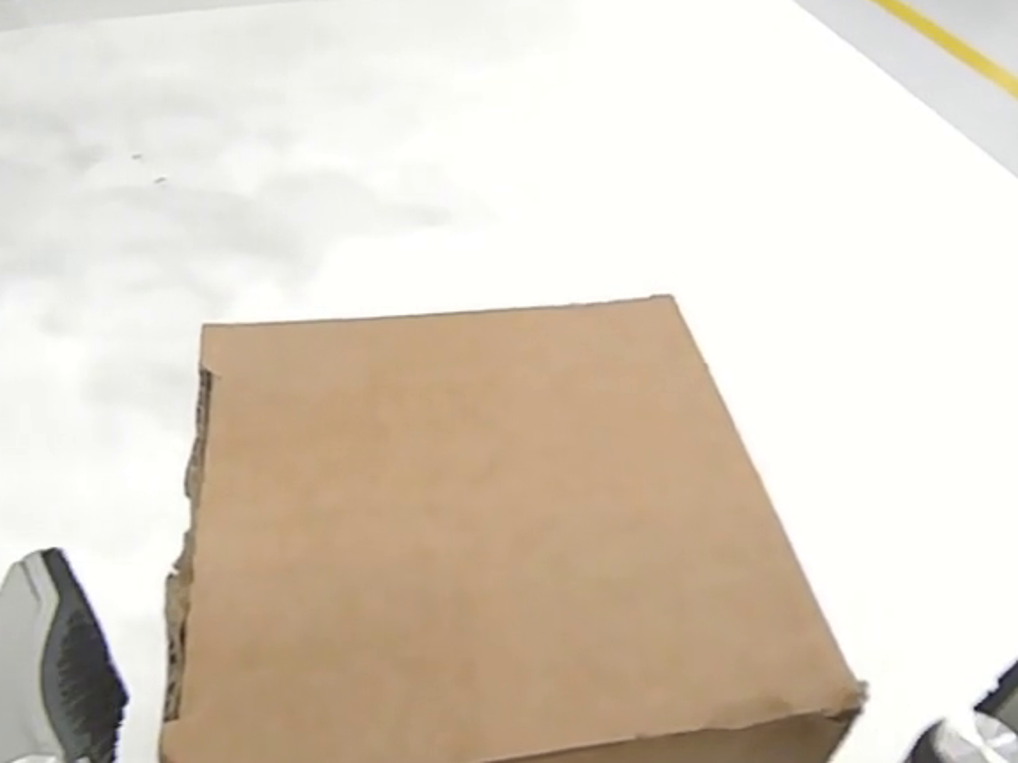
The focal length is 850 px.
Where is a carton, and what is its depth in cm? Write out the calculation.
Pixel: (477, 539)
Edge pixels: (168, 657), (824, 612)
Size in the image = sqrt((824 - 168)^2 + (657 - 612)^2) = 658 px
Real size: about 8.0 cm
Distance = focal length * real size / size in the image = 850 * 8.0 / 658 = 10.3 cm
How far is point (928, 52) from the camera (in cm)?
214.0
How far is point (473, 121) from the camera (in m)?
0.363
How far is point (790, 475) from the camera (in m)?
0.230
